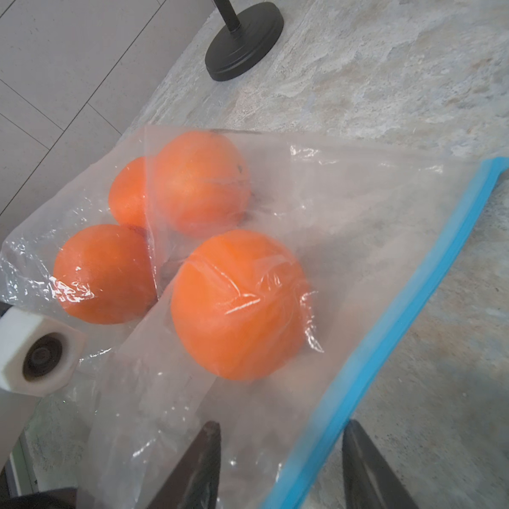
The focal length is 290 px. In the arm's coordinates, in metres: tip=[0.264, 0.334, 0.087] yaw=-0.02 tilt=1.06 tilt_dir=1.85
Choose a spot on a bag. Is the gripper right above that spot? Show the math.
Bag: at (324, 257)
Spot straight below the gripper: (298, 433)
Gap right in the picture ≈ -0.004 m
Gap up in the picture ≈ 0.105 m
Picture right, in the arm's axes = (cos(yaw), sin(yaw)) = (cos(-0.02), sin(-0.02)) = (1.000, -0.020)
Picture up, in the arm's axes = (-sin(yaw), cos(yaw)) = (0.020, 1.000)
Move = gap right × picture right + gap up × picture up = -0.004 × (1.000, -0.020) + 0.105 × (0.020, 1.000) = (-0.002, 0.105) m
New position = tip + move = (0.264, 0.334) + (-0.002, 0.105) = (0.262, 0.439) m
Length of the move = √((-0.002)² + 0.105²) = 0.105 m
Lined up (within 0.02 m)? 0.105 ≥ 0.02, so no
